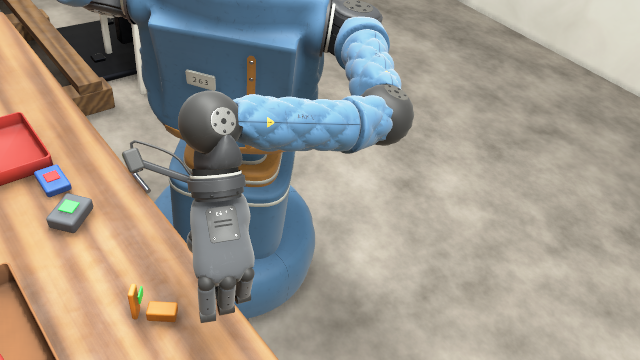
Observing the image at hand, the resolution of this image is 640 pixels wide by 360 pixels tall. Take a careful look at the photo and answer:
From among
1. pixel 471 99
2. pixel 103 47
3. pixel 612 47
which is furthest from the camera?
pixel 612 47

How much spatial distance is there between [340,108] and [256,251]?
0.915 m

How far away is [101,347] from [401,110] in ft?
1.725

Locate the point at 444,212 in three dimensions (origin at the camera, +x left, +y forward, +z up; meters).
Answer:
(-0.527, 2.069, -0.138)

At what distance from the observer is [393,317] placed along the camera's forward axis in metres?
1.659

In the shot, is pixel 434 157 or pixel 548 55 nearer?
pixel 434 157

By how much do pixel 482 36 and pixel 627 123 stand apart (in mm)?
1095

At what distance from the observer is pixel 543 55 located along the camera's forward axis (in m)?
3.338

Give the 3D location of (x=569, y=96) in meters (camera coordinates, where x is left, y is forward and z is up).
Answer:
(-1.519, 2.975, 0.508)

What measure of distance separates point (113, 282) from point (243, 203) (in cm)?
29.0

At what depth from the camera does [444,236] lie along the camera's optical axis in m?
1.968

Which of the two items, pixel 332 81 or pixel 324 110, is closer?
pixel 324 110

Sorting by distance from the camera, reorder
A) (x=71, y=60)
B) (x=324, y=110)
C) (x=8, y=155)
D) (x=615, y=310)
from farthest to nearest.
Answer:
(x=71, y=60)
(x=615, y=310)
(x=8, y=155)
(x=324, y=110)

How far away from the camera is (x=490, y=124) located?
2615 mm

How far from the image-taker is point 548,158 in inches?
97.28

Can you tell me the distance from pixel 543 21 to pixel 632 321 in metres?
2.300

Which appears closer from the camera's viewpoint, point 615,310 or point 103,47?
point 615,310

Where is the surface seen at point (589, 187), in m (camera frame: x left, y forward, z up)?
(-1.296, 2.350, -0.036)

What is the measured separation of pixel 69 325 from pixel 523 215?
75.42 inches

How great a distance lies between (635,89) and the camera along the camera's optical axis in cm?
311.4

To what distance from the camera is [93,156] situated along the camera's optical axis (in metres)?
0.899

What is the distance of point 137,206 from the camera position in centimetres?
83.0

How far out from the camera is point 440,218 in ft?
6.690
